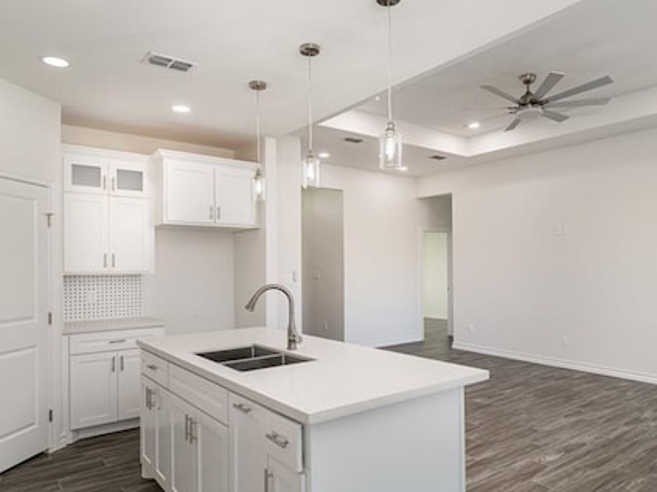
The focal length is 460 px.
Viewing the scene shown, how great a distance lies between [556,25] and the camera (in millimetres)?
3388

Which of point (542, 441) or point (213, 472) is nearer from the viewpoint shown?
point (213, 472)

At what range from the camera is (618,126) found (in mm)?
5021

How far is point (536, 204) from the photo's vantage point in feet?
20.6

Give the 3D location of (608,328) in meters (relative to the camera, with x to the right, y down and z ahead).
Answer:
(3.50, 1.03, 5.43)

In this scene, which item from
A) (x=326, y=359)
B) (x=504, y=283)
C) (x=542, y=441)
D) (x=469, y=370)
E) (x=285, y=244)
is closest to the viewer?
(x=469, y=370)

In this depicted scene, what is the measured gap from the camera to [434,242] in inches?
439

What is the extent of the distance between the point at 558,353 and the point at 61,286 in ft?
18.9

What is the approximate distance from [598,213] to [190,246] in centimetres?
497

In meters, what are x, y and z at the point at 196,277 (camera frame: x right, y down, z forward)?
(-1.46, 0.36, 5.38)

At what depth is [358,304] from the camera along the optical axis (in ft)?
24.4

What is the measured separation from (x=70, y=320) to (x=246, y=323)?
1683 mm

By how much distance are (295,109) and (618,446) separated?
388 centimetres

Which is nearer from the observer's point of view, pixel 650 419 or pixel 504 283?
pixel 650 419

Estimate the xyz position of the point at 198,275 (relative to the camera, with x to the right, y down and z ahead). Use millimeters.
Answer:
(-1450, 344, 5391)

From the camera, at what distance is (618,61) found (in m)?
3.99

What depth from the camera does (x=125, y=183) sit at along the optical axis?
4628 millimetres

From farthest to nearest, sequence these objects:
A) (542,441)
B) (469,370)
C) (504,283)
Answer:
(504,283) > (542,441) > (469,370)

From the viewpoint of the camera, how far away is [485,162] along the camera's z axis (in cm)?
694

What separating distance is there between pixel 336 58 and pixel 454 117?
289 centimetres

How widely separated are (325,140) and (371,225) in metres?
2.26

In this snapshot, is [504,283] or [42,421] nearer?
[42,421]

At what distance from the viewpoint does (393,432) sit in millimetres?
1778
